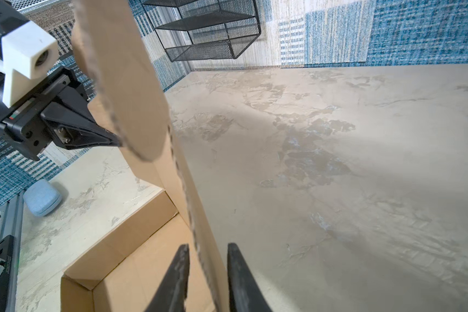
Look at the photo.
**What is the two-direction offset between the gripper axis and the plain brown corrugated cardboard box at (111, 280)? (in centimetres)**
left 13.4, down 17.4

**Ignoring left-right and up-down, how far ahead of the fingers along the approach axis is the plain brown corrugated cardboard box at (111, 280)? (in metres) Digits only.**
0.089

